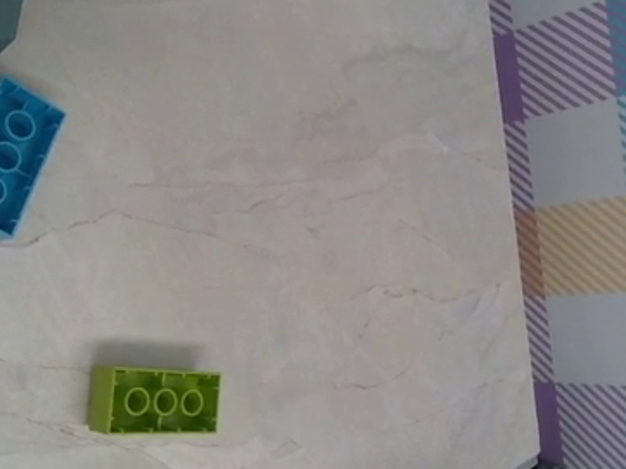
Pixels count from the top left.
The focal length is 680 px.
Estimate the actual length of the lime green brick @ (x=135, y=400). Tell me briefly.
I make the lime green brick @ (x=135, y=400) about 66 mm.
